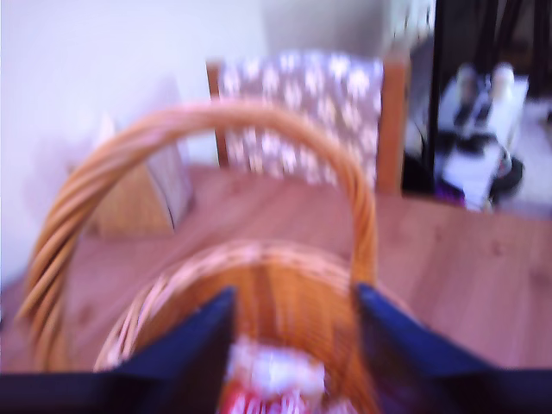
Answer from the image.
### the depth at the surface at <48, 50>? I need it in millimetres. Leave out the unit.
468

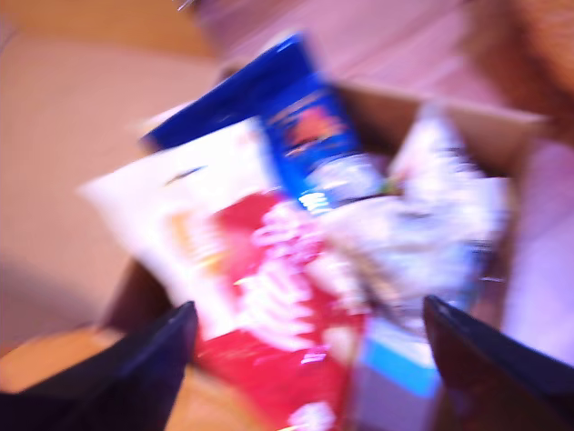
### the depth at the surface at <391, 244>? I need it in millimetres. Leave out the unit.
208

